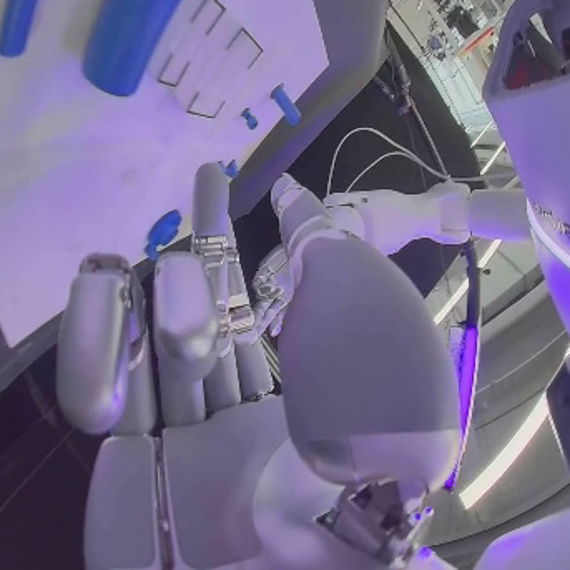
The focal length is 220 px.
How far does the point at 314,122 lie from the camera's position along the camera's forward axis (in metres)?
0.514

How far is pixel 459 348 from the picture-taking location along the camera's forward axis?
0.527m

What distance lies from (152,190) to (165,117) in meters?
0.089

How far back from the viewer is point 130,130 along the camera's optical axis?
0.436 feet

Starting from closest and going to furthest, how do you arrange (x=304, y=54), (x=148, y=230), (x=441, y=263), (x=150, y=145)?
(x=150, y=145) → (x=304, y=54) → (x=148, y=230) → (x=441, y=263)

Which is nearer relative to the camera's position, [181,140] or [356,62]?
[181,140]

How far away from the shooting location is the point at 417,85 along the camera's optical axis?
98.2 cm

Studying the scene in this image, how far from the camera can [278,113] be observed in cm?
30.8

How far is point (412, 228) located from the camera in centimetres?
42.0

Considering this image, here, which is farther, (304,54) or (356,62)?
(356,62)

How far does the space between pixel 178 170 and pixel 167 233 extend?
99mm

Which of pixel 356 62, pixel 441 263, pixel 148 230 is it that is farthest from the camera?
pixel 441 263

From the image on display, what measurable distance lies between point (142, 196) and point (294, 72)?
0.227 meters

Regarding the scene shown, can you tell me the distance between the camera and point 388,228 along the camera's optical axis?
40.3cm

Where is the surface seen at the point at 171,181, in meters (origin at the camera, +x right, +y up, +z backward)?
(-0.139, 0.100, -0.242)

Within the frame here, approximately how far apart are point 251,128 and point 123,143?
0.480ft

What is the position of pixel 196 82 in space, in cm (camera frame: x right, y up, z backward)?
(-6.5, 11.9, -13.0)

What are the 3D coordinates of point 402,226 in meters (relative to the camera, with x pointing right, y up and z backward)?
(0.239, 0.091, -0.412)

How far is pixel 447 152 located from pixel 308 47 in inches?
51.42

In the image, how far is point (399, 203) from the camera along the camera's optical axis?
1.348 ft

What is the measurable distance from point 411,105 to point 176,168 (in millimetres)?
737

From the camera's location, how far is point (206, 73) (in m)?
0.129
